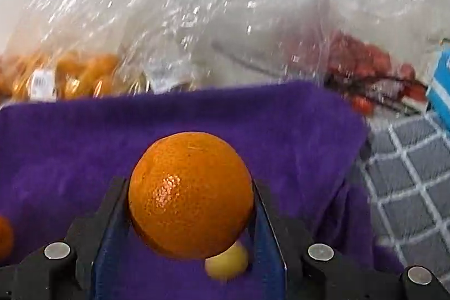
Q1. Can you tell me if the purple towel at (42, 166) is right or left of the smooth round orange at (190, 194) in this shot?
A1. left

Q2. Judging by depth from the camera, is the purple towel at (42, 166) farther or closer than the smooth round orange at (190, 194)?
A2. farther

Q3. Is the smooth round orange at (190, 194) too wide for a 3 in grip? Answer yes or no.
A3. no

